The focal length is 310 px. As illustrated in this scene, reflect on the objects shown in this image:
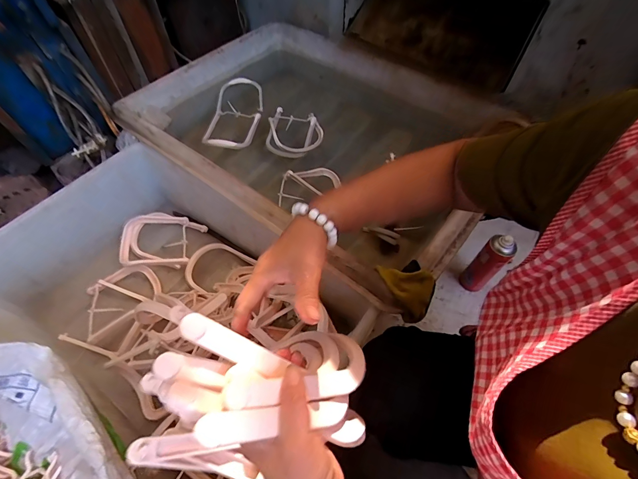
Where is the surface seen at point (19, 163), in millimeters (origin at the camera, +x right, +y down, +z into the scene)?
(-1035, -261, 1074)

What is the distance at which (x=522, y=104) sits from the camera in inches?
44.25

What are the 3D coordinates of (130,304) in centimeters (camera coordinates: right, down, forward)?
(-54.3, 18.8, 89.5)

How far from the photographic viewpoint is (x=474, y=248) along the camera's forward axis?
3.013 feet

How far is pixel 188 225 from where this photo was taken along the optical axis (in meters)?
1.042

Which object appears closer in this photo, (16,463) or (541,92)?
(16,463)

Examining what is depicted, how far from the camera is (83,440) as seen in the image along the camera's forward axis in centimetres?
41.0

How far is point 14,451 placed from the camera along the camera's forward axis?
533mm

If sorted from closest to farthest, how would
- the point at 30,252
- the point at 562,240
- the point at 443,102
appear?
1. the point at 562,240
2. the point at 30,252
3. the point at 443,102

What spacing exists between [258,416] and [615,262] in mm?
282

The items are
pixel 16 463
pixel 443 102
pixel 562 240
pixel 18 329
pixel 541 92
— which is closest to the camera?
pixel 562 240

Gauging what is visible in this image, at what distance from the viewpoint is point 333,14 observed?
150.8 cm

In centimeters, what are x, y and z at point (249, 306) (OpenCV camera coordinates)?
(-7.3, 7.1, 32.8)

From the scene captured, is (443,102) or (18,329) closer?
(18,329)

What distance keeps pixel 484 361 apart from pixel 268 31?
1.667 meters

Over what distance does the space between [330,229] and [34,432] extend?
61.9 centimetres

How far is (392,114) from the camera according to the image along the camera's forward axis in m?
1.377

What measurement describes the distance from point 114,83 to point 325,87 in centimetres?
86.9

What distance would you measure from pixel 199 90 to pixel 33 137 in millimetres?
590

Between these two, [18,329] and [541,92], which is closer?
[18,329]

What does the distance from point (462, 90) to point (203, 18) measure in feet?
3.939

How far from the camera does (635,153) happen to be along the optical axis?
7.20 inches

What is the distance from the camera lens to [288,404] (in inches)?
10.46
